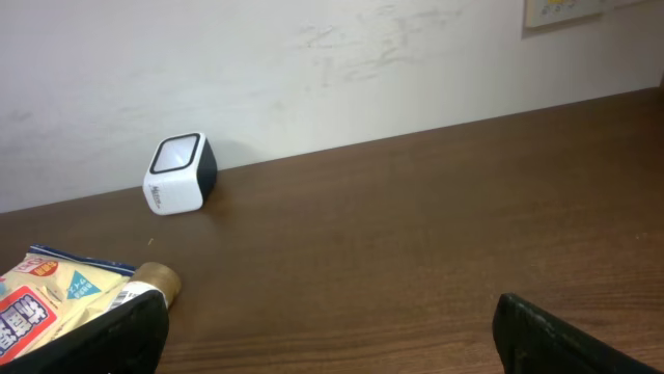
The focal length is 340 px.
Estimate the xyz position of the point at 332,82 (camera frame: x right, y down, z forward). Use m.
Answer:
(0.006, -0.175, 0.571)

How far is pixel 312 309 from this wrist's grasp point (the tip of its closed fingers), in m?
0.23

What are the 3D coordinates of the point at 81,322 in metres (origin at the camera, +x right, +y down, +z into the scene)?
(-0.231, 0.127, 0.310)

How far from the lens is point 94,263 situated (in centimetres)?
36.4

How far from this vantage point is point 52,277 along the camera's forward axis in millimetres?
316

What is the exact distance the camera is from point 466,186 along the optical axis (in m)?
0.44

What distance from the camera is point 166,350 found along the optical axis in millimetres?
306

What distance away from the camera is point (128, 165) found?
647 mm

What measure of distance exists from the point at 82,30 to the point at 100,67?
0.184 feet

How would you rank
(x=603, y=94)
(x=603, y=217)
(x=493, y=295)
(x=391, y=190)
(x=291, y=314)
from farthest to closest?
(x=603, y=94)
(x=391, y=190)
(x=603, y=217)
(x=291, y=314)
(x=493, y=295)

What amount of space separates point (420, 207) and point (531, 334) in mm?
349

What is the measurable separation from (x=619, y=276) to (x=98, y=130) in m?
0.77

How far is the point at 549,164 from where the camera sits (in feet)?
1.45

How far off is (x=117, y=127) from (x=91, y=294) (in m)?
0.38

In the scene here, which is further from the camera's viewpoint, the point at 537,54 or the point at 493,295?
the point at 537,54

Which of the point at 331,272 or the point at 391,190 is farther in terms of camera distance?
the point at 391,190

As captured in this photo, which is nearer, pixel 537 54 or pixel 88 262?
pixel 88 262

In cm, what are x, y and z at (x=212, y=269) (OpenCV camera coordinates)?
(-13.7, 9.8, 39.5)

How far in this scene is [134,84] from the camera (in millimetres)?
571

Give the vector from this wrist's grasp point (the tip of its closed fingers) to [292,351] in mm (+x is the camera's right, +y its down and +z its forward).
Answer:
(-31, 103, 185)

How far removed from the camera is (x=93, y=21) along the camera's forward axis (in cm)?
52.3

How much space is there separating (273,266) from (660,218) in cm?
39.3

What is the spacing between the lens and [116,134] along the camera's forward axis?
2.021ft

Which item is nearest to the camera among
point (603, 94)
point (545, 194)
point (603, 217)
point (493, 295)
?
point (493, 295)

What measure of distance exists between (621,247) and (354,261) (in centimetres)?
24.8

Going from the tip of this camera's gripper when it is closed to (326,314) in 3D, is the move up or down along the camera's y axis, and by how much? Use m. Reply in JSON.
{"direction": "down", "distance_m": 0.082}

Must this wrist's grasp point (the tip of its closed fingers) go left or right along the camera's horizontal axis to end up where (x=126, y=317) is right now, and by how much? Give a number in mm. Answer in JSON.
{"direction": "left", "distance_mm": 47}
